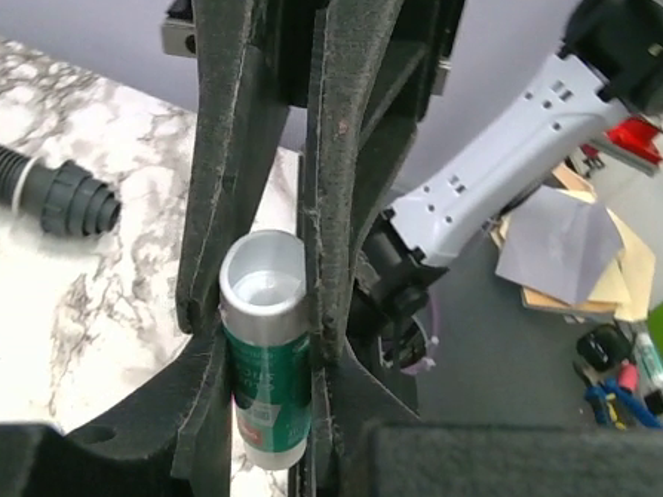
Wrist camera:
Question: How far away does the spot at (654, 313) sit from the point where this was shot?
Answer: about 86.4 in

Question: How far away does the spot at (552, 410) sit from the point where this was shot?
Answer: about 27.7 in

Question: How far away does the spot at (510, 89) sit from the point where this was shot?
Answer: about 30.3 in

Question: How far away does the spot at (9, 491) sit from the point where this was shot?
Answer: about 1.2 in

